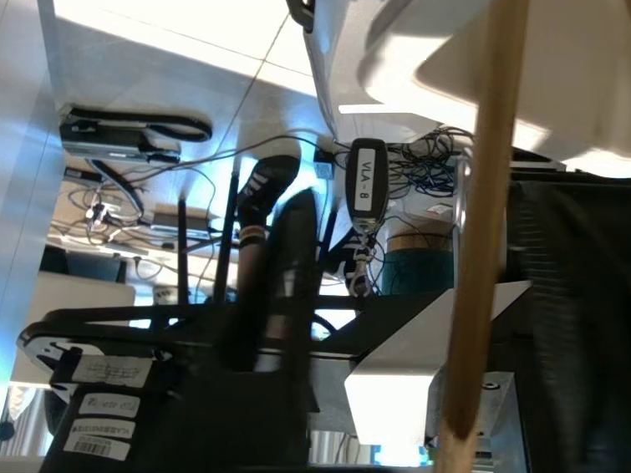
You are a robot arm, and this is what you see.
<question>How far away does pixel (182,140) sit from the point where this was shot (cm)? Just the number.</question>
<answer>121.8</answer>
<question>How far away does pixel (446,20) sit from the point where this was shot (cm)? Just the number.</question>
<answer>8.2</answer>
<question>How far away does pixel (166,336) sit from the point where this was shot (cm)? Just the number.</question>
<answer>34.8</answer>
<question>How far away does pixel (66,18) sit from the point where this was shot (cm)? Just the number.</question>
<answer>89.8</answer>
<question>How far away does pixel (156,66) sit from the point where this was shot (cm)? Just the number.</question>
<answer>98.8</answer>
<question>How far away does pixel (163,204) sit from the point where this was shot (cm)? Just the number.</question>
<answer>157.3</answer>
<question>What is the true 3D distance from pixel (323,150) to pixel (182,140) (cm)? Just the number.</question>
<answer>30.9</answer>
